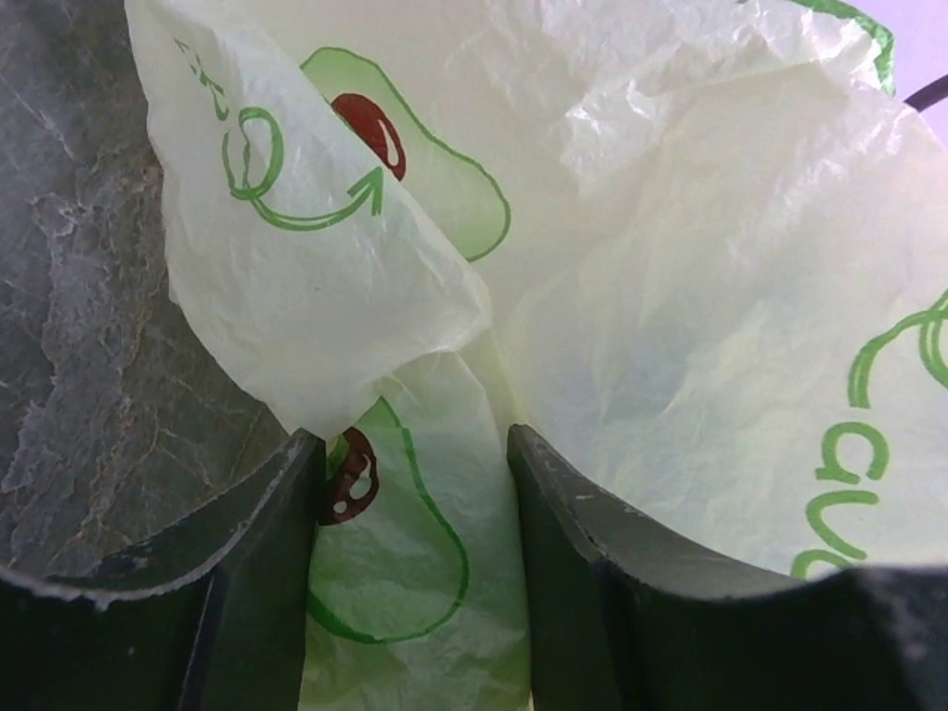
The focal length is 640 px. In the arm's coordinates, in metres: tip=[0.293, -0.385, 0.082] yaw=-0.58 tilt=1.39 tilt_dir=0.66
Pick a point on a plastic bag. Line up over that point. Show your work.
Plastic bag: pixel (584, 218)
Where the gripper would land: (191, 462)
Gap right in the picture ≈ 0.024 m
Gap up in the picture ≈ 0.060 m
Picture right, in the arm's axes = (cos(yaw), sin(yaw)) = (cos(-0.58), sin(-0.58)) = (0.836, -0.548)
Picture up, in the arm's axes = (-sin(yaw), cos(yaw)) = (0.548, 0.836)
Move = gap right × picture right + gap up × picture up = 0.024 × (0.836, -0.548) + 0.060 × (0.548, 0.836) = (0.053, 0.037) m
Target = tip + move = (0.293, -0.385) + (0.053, 0.037) = (0.346, -0.348) m
Length of the move = √(0.053² + 0.037²) = 0.065 m
Lined up already (within 0.02 m)? 0.065 ≥ 0.02, so no
